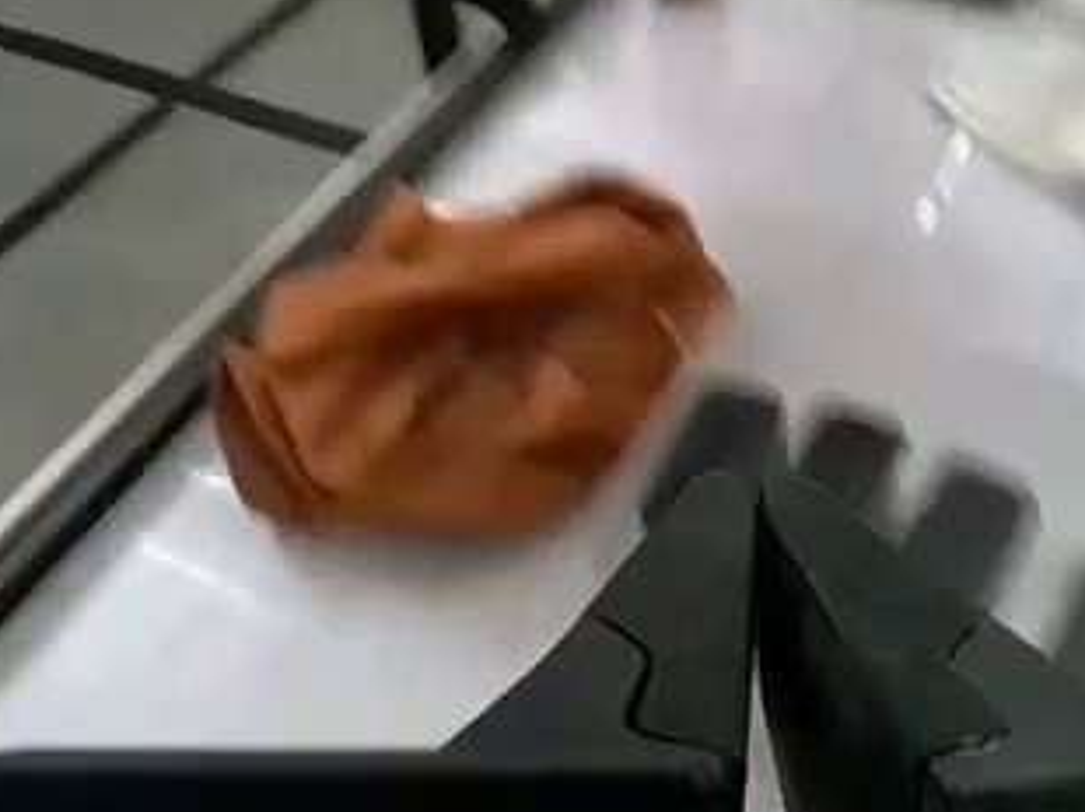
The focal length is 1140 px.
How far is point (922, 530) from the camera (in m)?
0.327
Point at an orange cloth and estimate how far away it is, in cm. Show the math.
Location: (432, 404)
Edges: (215, 383), (693, 344)
Apparent span = sqrt((693 - 215)**2 + (383 - 344)**2) = 480 px
Physical span ~ 18.1 cm
Depth = focal length * physical span / apparent span = 1140 * 18.1 / 480 = 43.0 cm
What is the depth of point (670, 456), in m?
0.351
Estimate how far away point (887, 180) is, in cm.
56.8
